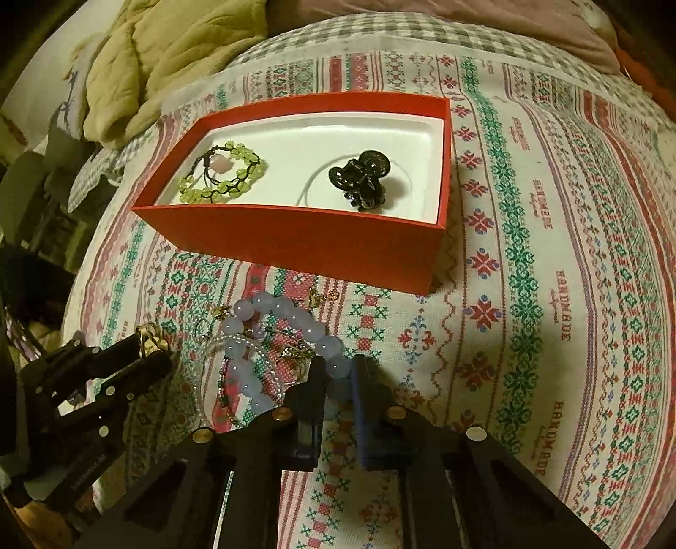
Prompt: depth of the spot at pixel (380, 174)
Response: 9.4 cm, roughly.

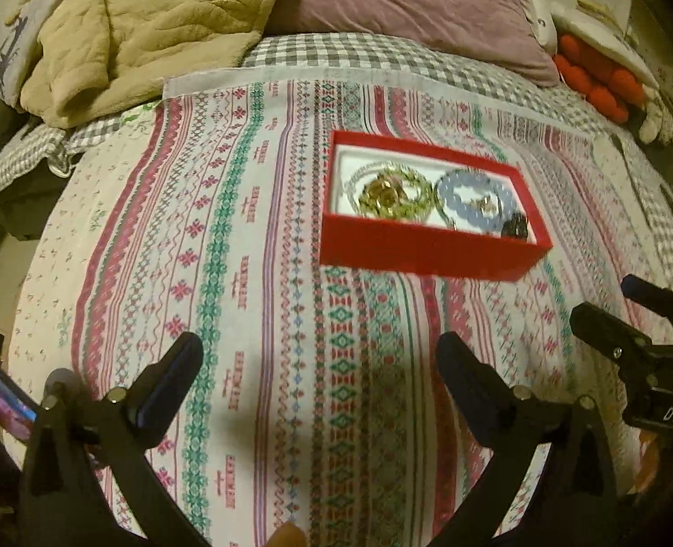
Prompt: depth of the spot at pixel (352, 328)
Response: 18.1 cm, roughly.

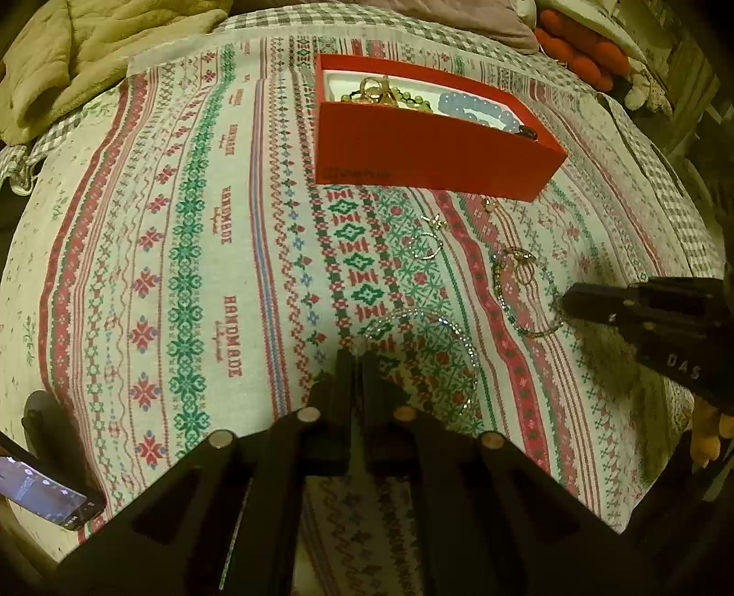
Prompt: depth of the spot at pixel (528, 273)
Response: 16.1 cm, roughly.

